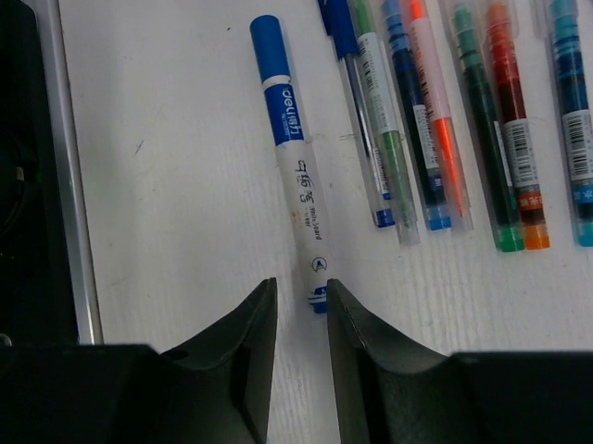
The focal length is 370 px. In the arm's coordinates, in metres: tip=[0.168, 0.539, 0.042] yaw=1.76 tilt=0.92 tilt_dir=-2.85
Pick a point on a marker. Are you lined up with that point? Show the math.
Marker: pixel (295, 156)
Where the gripper would land, going straight down: (306, 268)
Gap right in the image ≈ -0.005 m
Gap up in the image ≈ 0.052 m
Image right, in the arm's axes = (cos(yaw), sin(yaw)) = (cos(1.76), sin(1.76)) = (-0.188, 0.982)
Image up, in the arm's axes = (-sin(yaw), cos(yaw)) = (-0.982, -0.188)
Move = gap right × image right + gap up × image up = -0.005 × (-0.188, 0.982) + 0.052 × (-0.982, -0.188) = (-0.050, -0.015) m
New position = tip + move = (0.168, 0.539) + (-0.050, -0.015) = (0.118, 0.524) m
Distance to move = √((-0.050)² + (-0.015)²) = 0.052 m
Lined up (within 0.02 m)? 0.052 ≥ 0.02, so no
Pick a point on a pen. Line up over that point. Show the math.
Pen: pixel (421, 142)
Where the gripper would land, going straight down: (306, 268)
Gap right in the image ≈ 0.053 m
Gap up in the image ≈ 0.058 m
Image right, in the arm's axes = (cos(yaw), sin(yaw)) = (cos(1.76), sin(1.76)) = (-0.188, 0.982)
Image up, in the arm's axes = (-sin(yaw), cos(yaw)) = (-0.982, -0.188)
Move = gap right × image right + gap up × image up = 0.053 × (-0.188, 0.982) + 0.058 × (-0.982, -0.188) = (-0.067, 0.041) m
New position = tip + move = (0.168, 0.539) + (-0.067, 0.041) = (0.101, 0.580) m
Distance to move = √((-0.067)² + 0.041²) = 0.079 m
Lined up before the move (within 0.02 m)? 0.079 ≥ 0.02, so no
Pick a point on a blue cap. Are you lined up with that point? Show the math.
Blue cap: pixel (266, 31)
Where the gripper would land, going straight down: (306, 268)
Gap right in the image ≈ -0.019 m
Gap up in the image ≈ 0.114 m
Image right, in the arm's axes = (cos(yaw), sin(yaw)) = (cos(1.76), sin(1.76)) = (-0.188, 0.982)
Image up, in the arm's axes = (-sin(yaw), cos(yaw)) = (-0.982, -0.188)
Move = gap right × image right + gap up × image up = -0.019 × (-0.188, 0.982) + 0.114 × (-0.982, -0.188) = (-0.108, -0.040) m
New position = tip + move = (0.168, 0.539) + (-0.108, -0.040) = (0.060, 0.499) m
Distance to move = √((-0.108)² + (-0.040)²) = 0.115 m
Lined up (within 0.02 m)? 0.115 ≥ 0.02, so no
